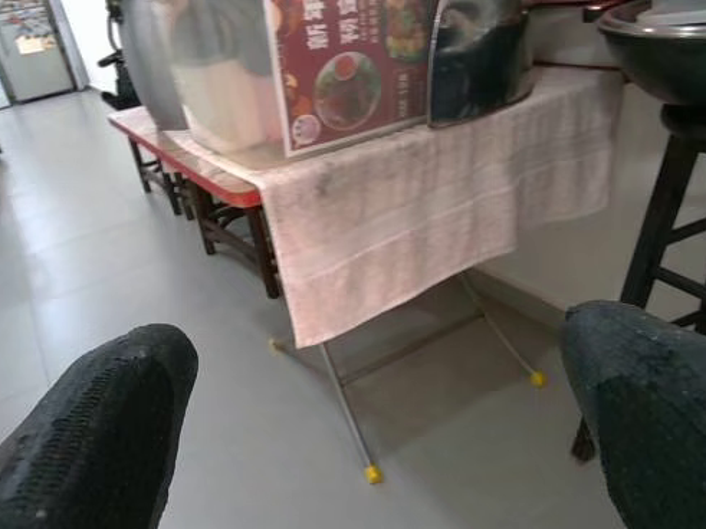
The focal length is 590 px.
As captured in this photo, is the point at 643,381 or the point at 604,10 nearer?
the point at 643,381

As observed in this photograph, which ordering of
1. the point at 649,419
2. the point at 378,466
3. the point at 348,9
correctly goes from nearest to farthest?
the point at 649,419
the point at 348,9
the point at 378,466

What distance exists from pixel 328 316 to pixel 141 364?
71.9cm

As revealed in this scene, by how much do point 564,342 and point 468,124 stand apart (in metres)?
0.707

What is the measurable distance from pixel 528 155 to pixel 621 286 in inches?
25.87

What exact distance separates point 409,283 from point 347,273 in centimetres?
10.8

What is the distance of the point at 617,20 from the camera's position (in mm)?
806

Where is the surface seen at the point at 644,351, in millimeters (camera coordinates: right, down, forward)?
(40, 12, 80)

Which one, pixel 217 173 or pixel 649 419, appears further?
pixel 217 173

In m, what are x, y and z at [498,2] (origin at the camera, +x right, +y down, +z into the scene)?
(0.188, -0.340, 0.771)

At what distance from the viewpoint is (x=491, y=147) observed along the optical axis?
78.9 cm

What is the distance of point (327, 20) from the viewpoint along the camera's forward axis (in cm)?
69.0

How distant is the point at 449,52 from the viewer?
0.762m

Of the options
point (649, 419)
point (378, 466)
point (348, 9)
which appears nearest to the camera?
point (649, 419)

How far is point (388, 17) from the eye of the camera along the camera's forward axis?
73.0cm

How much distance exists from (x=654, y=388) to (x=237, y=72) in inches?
27.78

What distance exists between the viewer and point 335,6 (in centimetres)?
68.8

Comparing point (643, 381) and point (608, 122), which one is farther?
point (608, 122)

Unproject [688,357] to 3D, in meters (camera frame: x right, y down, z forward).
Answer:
(0.042, 0.012, 0.074)

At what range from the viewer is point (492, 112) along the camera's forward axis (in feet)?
2.643

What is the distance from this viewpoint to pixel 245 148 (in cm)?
77.3

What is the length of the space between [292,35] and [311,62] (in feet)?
0.127

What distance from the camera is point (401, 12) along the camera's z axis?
737 millimetres
